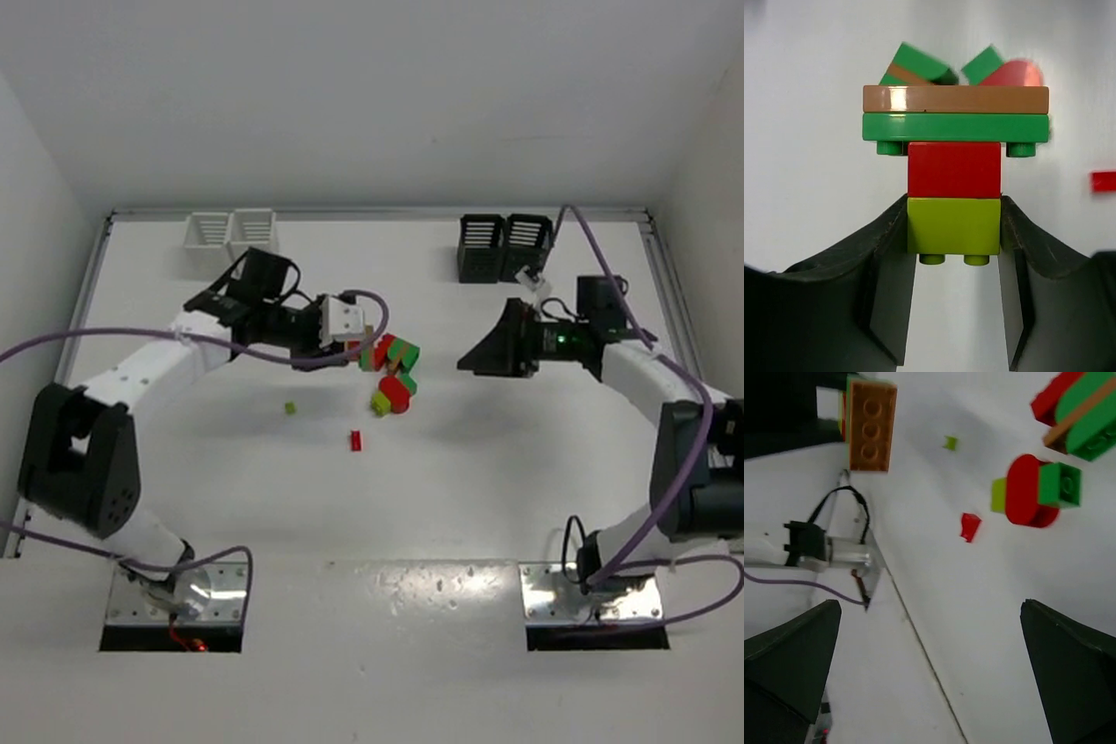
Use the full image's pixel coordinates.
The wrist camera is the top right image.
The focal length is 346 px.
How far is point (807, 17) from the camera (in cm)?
34.3
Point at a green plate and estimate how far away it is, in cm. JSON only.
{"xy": [955, 127], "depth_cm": 11.7}
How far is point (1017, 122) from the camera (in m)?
0.12
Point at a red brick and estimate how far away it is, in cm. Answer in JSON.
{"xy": [954, 169], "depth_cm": 11.8}
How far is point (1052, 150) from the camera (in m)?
0.28
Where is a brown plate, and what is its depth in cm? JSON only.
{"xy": [955, 98], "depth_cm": 11.7}
